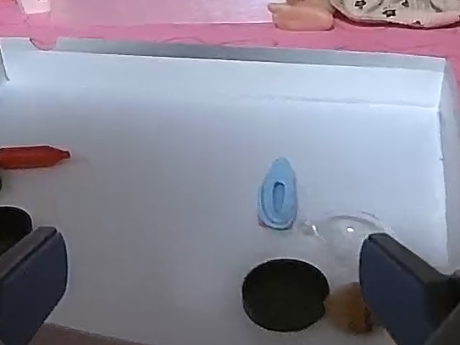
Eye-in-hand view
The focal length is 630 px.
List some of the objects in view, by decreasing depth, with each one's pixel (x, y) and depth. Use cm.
1. blue plastic clip: [277, 199]; 28.7 cm
2. black round disc: [284, 295]; 23.3 cm

